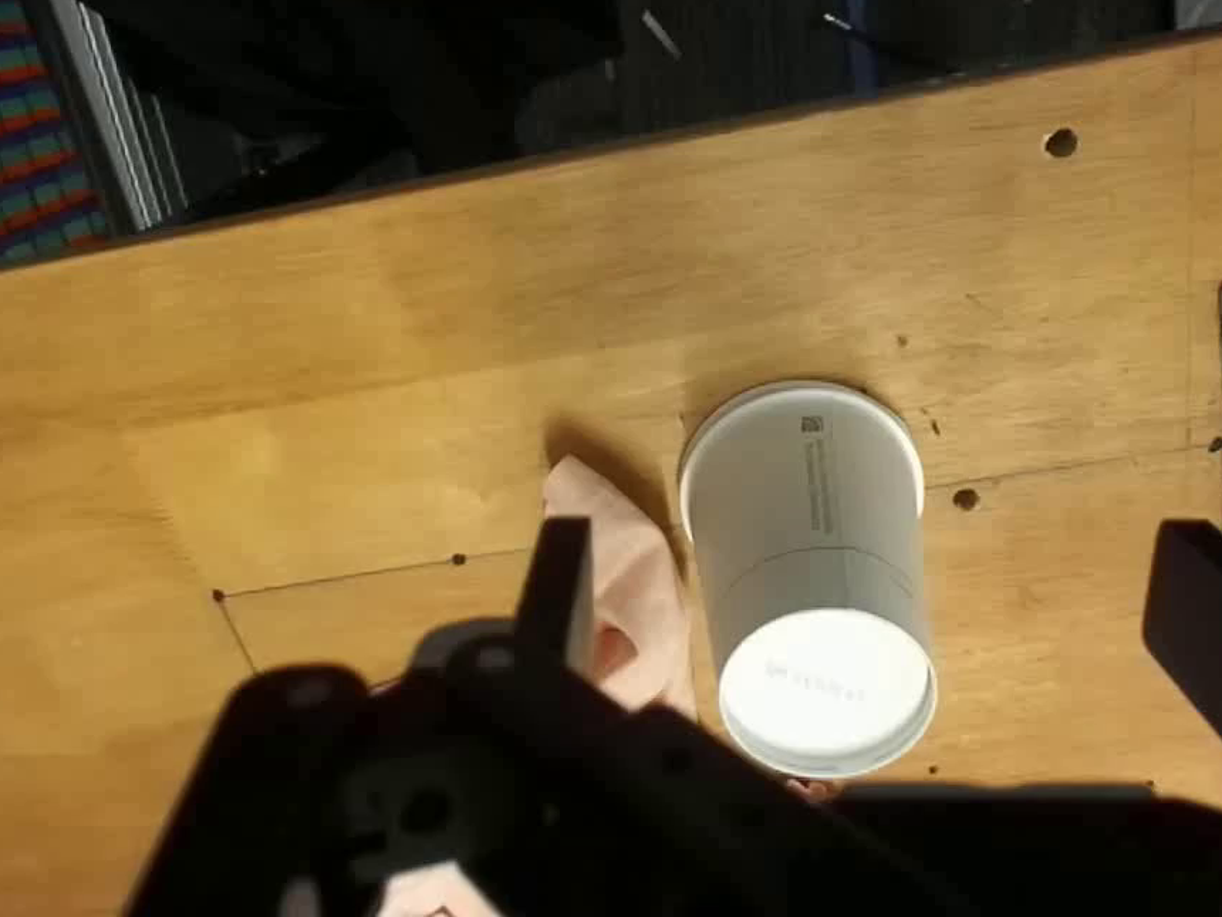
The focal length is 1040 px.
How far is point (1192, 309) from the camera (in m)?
0.358
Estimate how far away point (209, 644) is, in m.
0.438
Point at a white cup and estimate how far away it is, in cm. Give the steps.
Position in the image: (803, 481)
Edge pixels: (794, 381), (819, 776)
Apparent span = sqrt((819 - 794)^2 + (776 - 381)^2) = 396 px
Physical span ≈ 13.2 cm
Depth = focal length * physical span / apparent span = 1040 * 13.2 / 396 = 34.7 cm
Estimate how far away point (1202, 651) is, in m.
0.145
